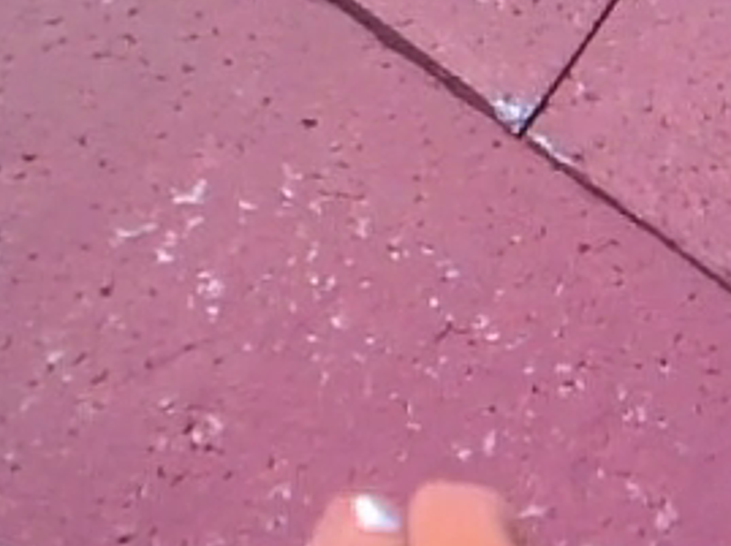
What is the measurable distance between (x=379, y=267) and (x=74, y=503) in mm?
67

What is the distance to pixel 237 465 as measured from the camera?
227mm

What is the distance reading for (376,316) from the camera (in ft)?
0.788

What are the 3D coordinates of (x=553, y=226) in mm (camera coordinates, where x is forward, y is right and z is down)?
(253, 36, -9)

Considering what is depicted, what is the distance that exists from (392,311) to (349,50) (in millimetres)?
52

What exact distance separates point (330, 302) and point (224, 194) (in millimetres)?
27

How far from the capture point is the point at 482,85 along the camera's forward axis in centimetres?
25.8

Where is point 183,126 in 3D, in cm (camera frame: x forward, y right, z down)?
(24.2, -3.3, -2.7)

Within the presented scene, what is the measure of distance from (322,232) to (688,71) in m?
0.086

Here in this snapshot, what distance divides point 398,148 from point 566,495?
0.233 ft

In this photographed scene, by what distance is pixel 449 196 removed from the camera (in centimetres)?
25.0

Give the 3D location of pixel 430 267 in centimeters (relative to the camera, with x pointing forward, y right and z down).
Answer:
(24.5, 1.2, -0.1)

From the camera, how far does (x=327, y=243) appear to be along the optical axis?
24.2 cm

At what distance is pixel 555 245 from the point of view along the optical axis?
0.827ft

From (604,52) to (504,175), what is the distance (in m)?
0.036

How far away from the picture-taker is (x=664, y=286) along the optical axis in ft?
0.837

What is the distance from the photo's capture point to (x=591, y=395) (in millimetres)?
245

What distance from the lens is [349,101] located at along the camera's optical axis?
25.1cm
